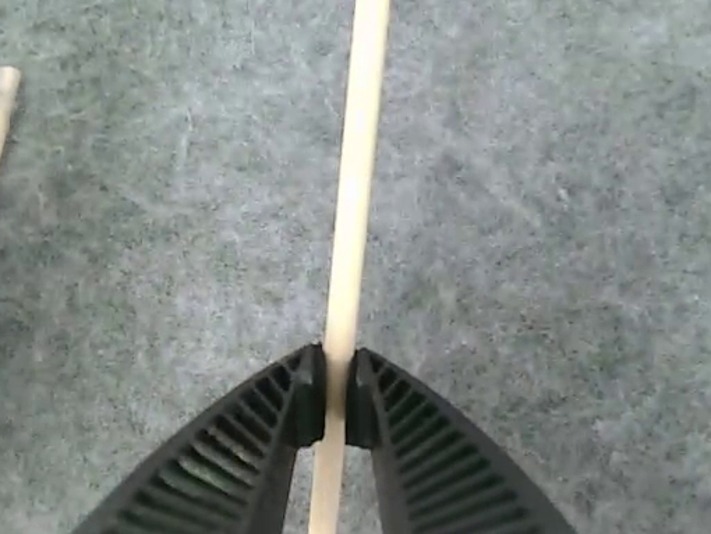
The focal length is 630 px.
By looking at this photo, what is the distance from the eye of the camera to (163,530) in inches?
3.28

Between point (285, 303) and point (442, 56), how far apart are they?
0.286 feet

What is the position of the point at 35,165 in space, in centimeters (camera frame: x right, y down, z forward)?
(-9.8, -3.1, 19.8)

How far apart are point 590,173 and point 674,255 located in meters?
0.031

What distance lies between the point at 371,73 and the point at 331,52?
0.078m

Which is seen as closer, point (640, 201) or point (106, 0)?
point (640, 201)

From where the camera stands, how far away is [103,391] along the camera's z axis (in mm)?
177

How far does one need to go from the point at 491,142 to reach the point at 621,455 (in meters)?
0.090

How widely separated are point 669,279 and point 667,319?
1.1 cm

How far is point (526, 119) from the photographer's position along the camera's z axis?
179 mm

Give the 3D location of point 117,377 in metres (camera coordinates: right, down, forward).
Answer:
(-0.066, 0.031, 0.178)

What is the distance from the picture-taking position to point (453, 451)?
99 mm

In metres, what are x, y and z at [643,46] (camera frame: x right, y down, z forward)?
(0.083, -0.064, 0.179)

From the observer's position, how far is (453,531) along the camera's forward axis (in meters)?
0.084

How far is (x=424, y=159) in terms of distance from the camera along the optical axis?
0.180 metres

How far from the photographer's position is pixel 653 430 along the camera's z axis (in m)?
0.153

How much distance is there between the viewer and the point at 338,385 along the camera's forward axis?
131 mm

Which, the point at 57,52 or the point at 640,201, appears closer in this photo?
the point at 640,201

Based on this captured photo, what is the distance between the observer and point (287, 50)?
19.7 centimetres

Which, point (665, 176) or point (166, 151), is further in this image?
point (166, 151)

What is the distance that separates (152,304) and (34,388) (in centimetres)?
3.9
